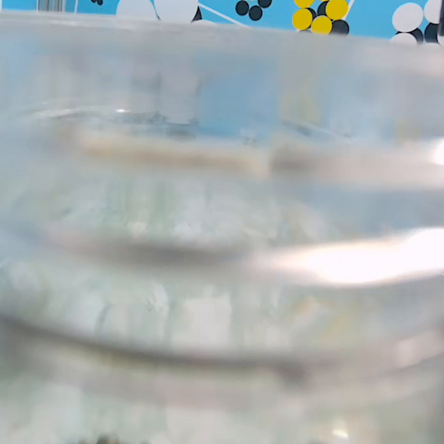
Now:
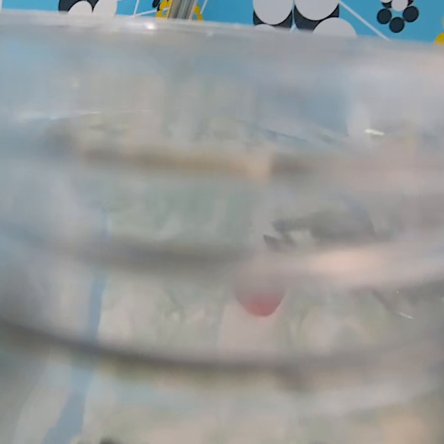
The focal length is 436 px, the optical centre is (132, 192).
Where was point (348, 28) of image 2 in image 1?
[212, 27]
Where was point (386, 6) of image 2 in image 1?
out of view
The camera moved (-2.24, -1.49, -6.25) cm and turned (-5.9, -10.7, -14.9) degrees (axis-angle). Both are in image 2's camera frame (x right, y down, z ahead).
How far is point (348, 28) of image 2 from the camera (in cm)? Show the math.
Same point in image 1: (212, 27)
Lens distortion: small, but non-square pixels can throw off triangulation
Depth ~ 70.3 cm
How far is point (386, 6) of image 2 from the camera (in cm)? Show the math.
Same point in image 1: out of view, so can't triangulate
Depth ~ 65.6 cm
